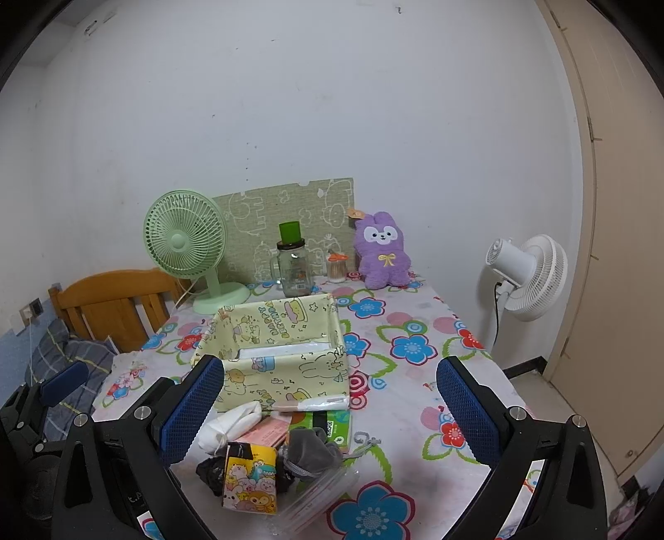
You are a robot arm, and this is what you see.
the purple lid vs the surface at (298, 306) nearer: Purple lid not visible.
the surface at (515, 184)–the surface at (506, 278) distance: 14.2 inches.
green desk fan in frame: 1.
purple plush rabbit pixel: (382, 251)
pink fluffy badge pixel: No pink fluffy badge in this image.
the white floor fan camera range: 23.6 inches.
